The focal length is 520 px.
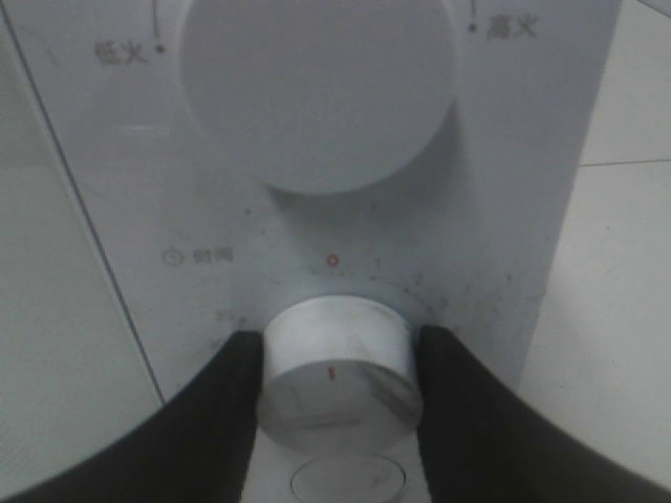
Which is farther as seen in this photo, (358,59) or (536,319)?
(536,319)

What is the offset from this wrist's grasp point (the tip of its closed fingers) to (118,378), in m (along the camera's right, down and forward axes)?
(-0.053, 0.004, 0.007)

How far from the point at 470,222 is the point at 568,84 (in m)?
0.030

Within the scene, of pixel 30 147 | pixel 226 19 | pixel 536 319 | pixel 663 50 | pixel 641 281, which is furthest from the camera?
pixel 663 50

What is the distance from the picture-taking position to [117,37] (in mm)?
80

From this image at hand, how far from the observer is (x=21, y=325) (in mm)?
116

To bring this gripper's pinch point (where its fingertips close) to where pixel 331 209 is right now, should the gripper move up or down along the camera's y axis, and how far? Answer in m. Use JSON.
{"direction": "up", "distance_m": 0.036}

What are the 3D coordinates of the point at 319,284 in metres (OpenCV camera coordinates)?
(-0.003, 0.011, 0.111)

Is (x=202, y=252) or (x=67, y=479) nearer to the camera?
(x=67, y=479)

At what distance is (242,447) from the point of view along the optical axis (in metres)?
0.096

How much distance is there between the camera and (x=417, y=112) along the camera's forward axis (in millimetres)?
71

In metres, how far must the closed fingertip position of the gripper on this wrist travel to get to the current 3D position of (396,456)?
0.048

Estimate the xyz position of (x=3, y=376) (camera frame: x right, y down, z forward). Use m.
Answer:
(-0.079, 0.035, 0.126)

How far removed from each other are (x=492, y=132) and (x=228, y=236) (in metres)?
0.053

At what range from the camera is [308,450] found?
11.8 cm

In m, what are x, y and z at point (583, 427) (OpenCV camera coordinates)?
(0.106, 0.084, 0.227)

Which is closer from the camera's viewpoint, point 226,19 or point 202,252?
point 226,19

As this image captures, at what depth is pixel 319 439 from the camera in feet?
0.381

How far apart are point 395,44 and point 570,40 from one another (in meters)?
0.035

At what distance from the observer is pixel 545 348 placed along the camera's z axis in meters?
0.261

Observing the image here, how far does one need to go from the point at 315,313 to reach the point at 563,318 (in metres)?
0.210

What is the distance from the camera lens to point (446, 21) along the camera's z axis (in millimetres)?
65

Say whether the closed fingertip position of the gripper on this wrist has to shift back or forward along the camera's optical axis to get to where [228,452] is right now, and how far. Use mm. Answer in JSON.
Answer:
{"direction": "back", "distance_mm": 37}

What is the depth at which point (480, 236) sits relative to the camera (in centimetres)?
10.5

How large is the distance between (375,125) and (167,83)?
1.40 inches

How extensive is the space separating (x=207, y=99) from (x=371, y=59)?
2.2 centimetres

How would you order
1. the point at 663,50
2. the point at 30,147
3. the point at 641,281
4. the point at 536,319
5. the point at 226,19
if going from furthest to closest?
the point at 663,50 → the point at 641,281 → the point at 536,319 → the point at 30,147 → the point at 226,19
